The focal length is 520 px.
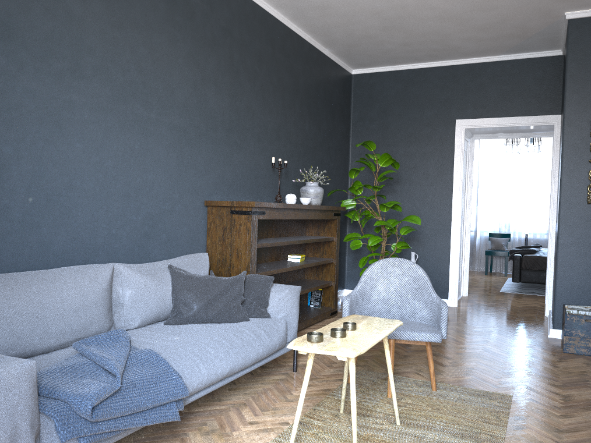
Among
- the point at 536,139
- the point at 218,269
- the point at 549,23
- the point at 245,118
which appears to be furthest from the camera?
the point at 536,139

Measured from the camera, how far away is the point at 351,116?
22.6 feet

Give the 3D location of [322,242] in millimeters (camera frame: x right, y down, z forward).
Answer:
(292, 227, 5570)

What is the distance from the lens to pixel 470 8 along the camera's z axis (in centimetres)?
473

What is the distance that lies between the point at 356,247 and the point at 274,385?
273 centimetres

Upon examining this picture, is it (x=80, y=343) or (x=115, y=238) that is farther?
(x=115, y=238)

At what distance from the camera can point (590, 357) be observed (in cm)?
415

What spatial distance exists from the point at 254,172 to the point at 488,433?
2.92 m

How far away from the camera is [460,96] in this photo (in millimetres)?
6286

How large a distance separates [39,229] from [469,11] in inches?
162

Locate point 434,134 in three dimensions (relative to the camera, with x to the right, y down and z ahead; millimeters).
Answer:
(1723, -1083, 6423)

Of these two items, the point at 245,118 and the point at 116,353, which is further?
the point at 245,118

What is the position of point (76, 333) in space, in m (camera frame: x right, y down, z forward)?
(-1.05, 0.54, 2.47)

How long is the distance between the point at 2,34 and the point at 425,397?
9.89 feet

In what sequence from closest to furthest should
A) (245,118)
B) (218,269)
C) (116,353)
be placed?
(116,353), (218,269), (245,118)

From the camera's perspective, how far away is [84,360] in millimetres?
2140

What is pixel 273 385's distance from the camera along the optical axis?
3.26 metres

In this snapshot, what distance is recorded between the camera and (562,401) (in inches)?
123

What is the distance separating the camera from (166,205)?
3.63 meters

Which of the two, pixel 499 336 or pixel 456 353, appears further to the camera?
pixel 499 336

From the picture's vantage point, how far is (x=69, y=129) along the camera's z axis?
9.43ft

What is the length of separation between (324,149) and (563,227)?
269 centimetres

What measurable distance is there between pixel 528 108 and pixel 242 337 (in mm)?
4679
